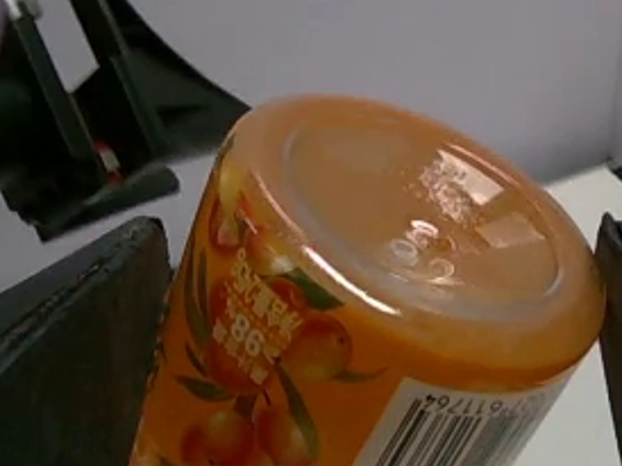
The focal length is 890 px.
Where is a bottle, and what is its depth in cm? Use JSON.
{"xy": [384, 317], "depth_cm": 11.1}
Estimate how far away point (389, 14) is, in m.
0.745
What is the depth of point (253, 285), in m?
0.117
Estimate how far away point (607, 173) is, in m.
0.904
